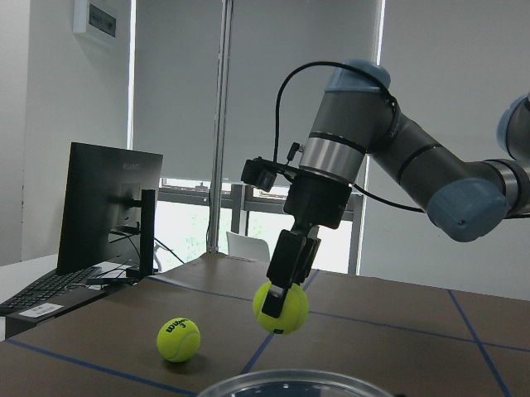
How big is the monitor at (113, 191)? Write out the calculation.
Real size ≈ 31.3 cm
Endpoints: (105, 261), (118, 148)
Size in the image = √((118 − 105)² + (261 − 148)²) = 114 px
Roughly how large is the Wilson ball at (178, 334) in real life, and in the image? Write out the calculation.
Real size ≈ 6.5 cm
Endpoints: (178, 318), (178, 361)
Size in the image = 361 − 318 = 43 px
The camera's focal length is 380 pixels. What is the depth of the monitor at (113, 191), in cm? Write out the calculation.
Depth = focal length × real size ÷ size in the image = 380 × 31.3 ÷ 114 = 104.3 cm
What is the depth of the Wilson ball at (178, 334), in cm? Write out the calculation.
Depth = focal length × real size ÷ size in the image = 380 × 6.5 ÷ 43 = 57.4 cm
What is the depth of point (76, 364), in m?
0.586
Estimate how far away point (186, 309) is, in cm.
83.7
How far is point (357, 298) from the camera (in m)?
1.011
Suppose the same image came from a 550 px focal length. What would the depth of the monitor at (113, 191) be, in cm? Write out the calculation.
Depth = focal length × real size ÷ size in the image = 550 × 31.3 ÷ 114 = 151.0 cm
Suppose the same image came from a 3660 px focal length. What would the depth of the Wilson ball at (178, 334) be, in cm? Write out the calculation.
Depth = focal length × real size ÷ size in the image = 3660 × 6.5 ÷ 43 = 553.3 cm
